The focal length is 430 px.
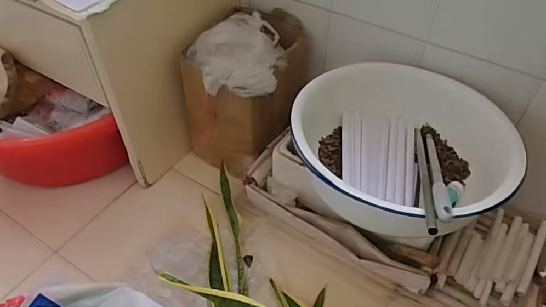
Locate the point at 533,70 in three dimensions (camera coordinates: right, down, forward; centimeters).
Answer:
(44.1, -14.0, 74.4)

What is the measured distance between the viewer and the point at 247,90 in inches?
31.36

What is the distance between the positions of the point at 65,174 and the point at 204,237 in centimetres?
32.1

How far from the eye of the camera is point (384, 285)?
82.0 centimetres

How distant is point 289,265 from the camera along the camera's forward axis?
83.6cm

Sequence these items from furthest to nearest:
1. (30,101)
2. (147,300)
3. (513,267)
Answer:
(30,101) > (513,267) > (147,300)

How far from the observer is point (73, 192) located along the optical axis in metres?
0.935

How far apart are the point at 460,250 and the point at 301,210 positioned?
31.8 centimetres

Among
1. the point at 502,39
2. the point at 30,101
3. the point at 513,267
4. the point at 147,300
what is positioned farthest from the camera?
the point at 30,101

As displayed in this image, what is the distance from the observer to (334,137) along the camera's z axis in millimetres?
800

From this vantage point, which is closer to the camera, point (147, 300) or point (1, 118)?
point (147, 300)

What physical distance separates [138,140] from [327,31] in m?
0.453

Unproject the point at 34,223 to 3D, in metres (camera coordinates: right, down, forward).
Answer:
(-0.502, 0.147, 0.905)

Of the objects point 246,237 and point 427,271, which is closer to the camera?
point 427,271

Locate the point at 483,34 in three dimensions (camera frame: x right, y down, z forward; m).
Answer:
(0.364, -0.205, 0.762)

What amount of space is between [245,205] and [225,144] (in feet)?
0.464

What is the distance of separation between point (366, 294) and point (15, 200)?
0.742 meters

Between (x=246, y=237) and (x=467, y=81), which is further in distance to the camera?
(x=246, y=237)

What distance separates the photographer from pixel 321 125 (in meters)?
0.804

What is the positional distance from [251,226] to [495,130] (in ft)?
1.626

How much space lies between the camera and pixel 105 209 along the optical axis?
94.7cm

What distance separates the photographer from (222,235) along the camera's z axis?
0.881 metres

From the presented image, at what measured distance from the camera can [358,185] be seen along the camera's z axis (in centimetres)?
69.3
